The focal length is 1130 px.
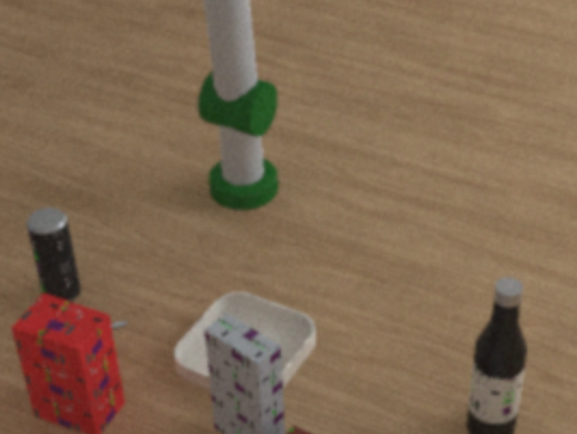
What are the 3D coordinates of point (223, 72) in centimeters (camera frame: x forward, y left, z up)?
(158.9, 9.0, 20.1)

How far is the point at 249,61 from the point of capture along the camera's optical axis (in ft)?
5.210

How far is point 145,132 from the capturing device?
1891 millimetres

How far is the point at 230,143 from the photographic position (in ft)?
5.479

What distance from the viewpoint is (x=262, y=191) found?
5.596 ft

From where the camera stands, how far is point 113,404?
1.392 meters

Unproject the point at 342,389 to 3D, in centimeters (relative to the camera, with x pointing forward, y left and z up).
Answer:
(142.8, -6.8, -21.9)

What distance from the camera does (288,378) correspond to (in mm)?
1440

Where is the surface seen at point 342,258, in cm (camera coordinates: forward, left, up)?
(162.8, -7.8, -5.9)

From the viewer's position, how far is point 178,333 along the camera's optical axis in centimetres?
151.7

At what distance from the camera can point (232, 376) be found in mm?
1289

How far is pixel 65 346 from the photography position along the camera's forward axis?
4.224 ft
